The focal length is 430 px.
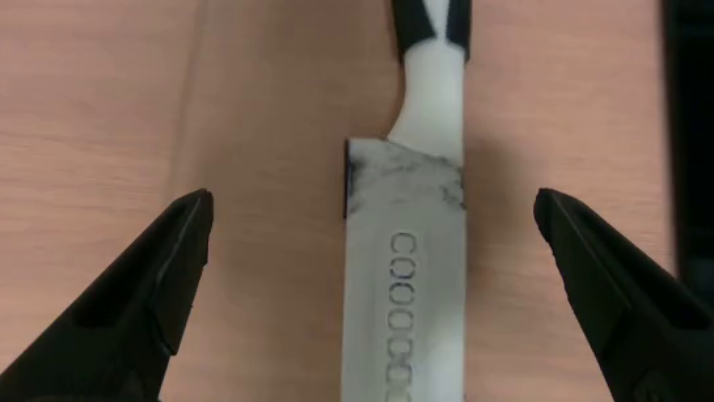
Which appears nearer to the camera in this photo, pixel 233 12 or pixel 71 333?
pixel 71 333

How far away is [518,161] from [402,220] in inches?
2.52

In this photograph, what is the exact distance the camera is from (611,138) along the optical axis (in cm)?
19.9

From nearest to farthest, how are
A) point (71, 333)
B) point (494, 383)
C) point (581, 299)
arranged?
point (71, 333) < point (581, 299) < point (494, 383)

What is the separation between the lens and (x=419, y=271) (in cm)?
16.6

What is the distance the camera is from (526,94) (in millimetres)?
202

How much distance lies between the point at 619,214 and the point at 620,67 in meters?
0.07

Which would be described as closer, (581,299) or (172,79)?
(581,299)

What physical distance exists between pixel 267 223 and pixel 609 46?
18.3 centimetres

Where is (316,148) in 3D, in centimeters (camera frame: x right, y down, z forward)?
(-1.8, -2.3, 19.2)

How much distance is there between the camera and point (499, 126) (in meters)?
0.20

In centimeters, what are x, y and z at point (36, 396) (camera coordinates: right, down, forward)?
(-4.6, 2.8, 6.0)

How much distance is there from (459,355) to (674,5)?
0.19m

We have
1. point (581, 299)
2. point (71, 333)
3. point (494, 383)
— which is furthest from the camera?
point (494, 383)

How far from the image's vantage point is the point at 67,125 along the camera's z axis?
7.48 inches

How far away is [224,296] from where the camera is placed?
174 mm

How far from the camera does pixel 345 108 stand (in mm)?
198

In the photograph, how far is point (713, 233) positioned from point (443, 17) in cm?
14.6

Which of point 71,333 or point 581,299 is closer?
point 71,333

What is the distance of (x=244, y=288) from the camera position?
175 millimetres

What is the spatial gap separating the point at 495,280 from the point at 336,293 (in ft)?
0.22

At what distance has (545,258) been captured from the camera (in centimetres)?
18.3

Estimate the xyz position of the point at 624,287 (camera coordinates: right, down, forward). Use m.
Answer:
(0.054, 0.018, 0.088)
